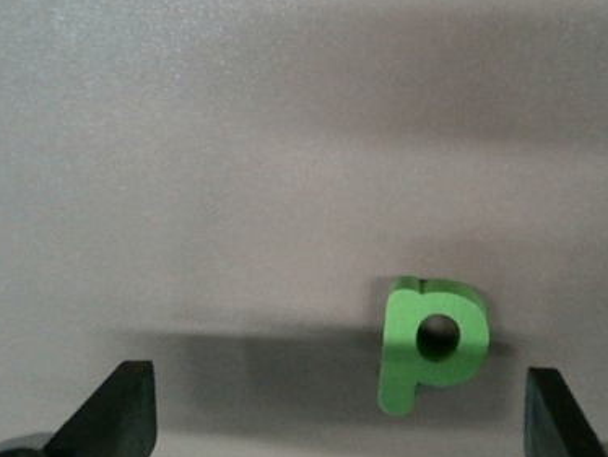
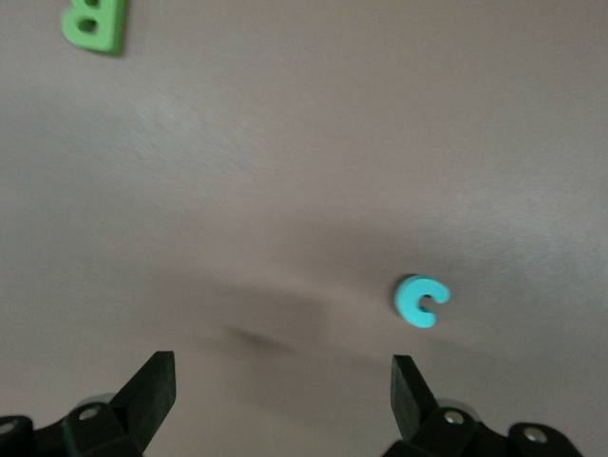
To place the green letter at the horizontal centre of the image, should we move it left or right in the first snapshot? Left
